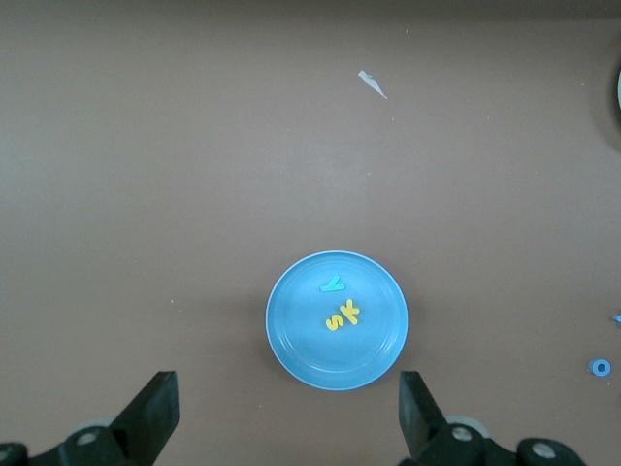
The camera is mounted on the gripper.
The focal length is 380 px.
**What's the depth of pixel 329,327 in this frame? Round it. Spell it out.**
Fifty-four centimetres

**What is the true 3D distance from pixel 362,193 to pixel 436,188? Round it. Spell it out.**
Ten centimetres

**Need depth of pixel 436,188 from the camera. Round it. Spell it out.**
Fifty-three centimetres

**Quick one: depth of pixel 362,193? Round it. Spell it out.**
Fifty-four centimetres

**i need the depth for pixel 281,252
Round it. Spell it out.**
Fifty-four centimetres

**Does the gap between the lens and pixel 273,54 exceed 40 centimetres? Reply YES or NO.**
YES

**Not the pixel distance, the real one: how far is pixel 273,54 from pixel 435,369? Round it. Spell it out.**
Fifty-one centimetres

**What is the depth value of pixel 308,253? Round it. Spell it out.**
Fifty-four centimetres

